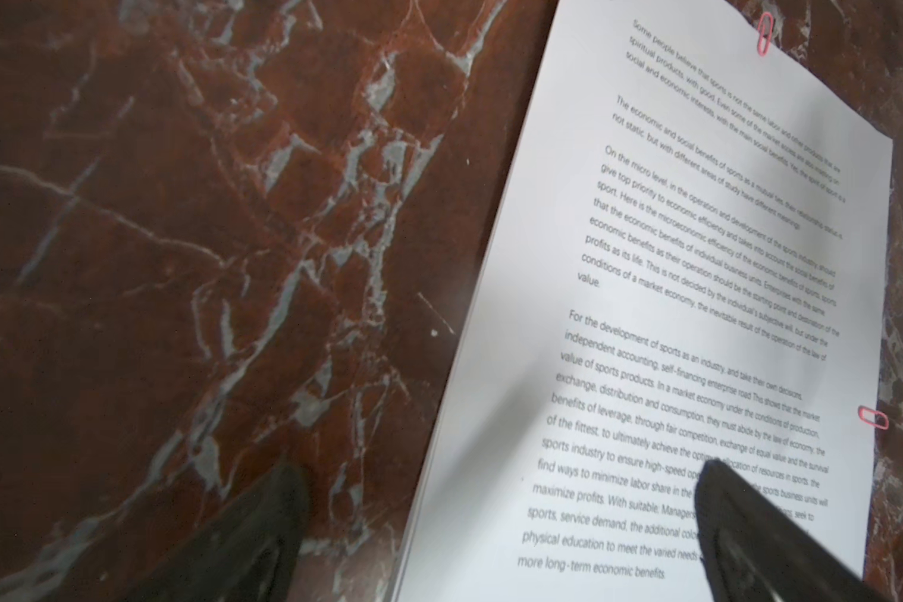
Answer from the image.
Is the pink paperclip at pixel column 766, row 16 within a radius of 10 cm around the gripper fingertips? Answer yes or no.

No.

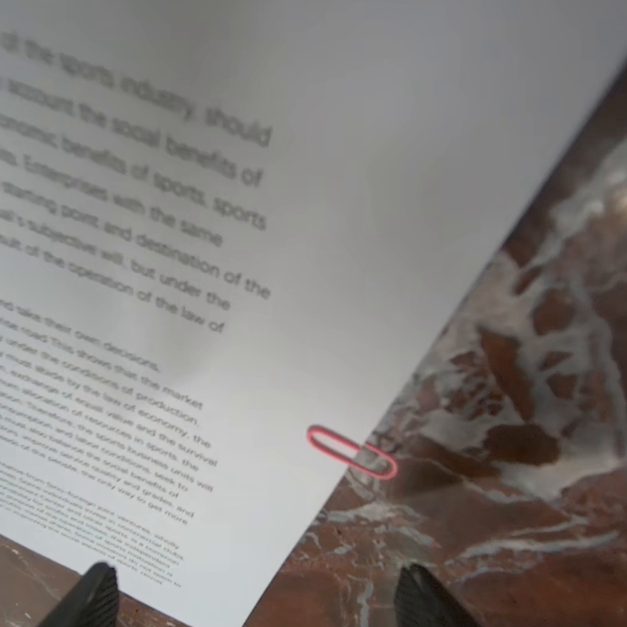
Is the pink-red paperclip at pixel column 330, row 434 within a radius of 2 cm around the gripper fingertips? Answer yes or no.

No.

